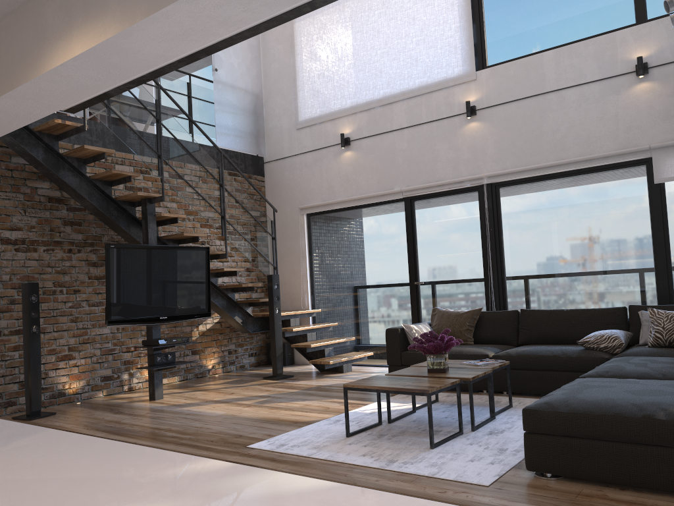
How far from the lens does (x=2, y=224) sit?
216 inches

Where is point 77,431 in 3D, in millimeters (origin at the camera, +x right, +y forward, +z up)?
(-2019, 4537, -1314)

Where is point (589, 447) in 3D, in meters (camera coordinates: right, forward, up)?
(1.17, 2.70, -0.85)

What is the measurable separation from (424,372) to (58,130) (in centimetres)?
387

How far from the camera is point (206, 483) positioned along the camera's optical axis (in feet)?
2.76

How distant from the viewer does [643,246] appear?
18.1 feet

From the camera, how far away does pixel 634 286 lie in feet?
18.3

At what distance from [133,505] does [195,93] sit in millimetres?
7443

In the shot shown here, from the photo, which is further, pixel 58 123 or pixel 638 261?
pixel 638 261

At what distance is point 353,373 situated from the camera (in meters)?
6.78

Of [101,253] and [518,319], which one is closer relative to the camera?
[518,319]

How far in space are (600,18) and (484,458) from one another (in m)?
4.66

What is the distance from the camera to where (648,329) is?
4801 millimetres

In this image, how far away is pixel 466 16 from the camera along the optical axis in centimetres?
652

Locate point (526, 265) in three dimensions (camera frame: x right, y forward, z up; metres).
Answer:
(2.01, 6.19, -0.04)

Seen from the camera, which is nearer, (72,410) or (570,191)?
(72,410)

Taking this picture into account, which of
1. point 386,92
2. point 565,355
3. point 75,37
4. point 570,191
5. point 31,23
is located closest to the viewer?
point 75,37

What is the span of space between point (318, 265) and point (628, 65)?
14.0 ft

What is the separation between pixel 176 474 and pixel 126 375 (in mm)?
5938

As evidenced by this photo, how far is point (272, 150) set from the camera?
8.29m

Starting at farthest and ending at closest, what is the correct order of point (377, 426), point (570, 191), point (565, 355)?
point (570, 191) → point (565, 355) → point (377, 426)

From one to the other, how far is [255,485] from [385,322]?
254 inches

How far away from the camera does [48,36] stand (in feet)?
10.1
